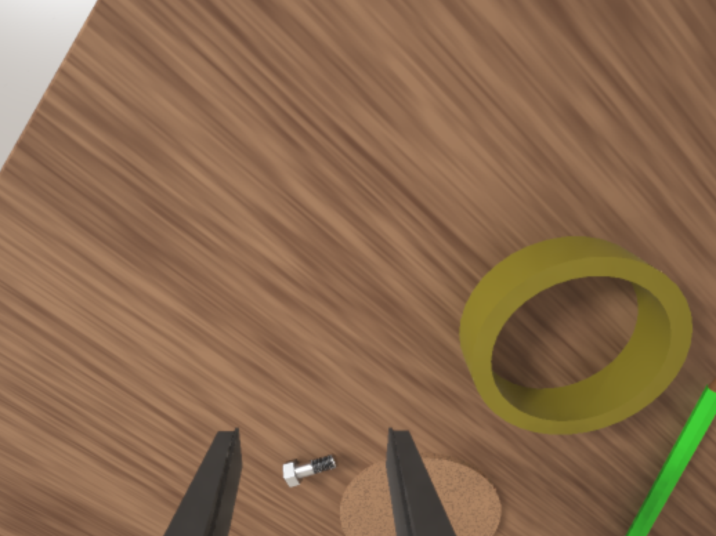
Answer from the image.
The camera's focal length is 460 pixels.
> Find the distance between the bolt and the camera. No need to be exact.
25 centimeters
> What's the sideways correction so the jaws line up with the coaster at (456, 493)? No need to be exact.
right: 8 centimeters
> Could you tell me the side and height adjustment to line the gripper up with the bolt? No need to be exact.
left: 1 centimeter, down: 10 centimeters
